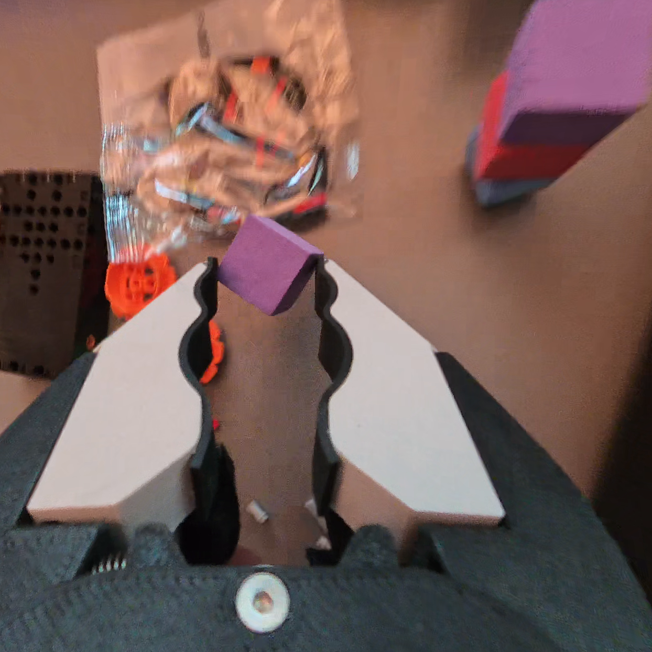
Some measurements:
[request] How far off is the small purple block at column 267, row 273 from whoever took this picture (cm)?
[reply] 13.6 centimetres from the camera.
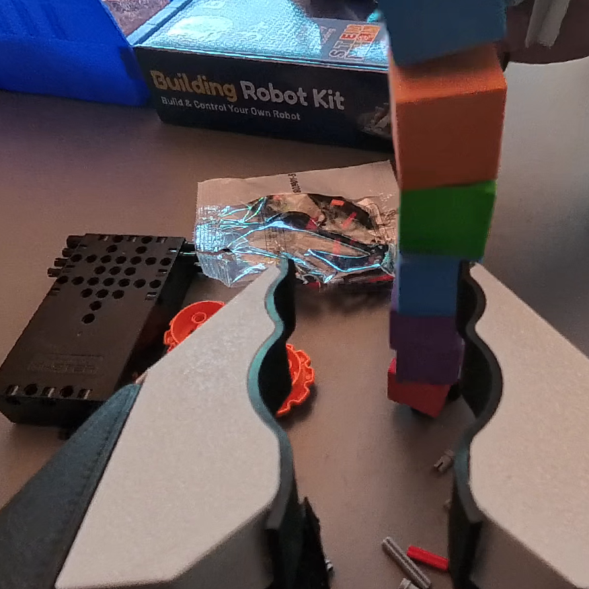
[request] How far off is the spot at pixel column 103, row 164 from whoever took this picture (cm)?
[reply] 41.0 centimetres from the camera.
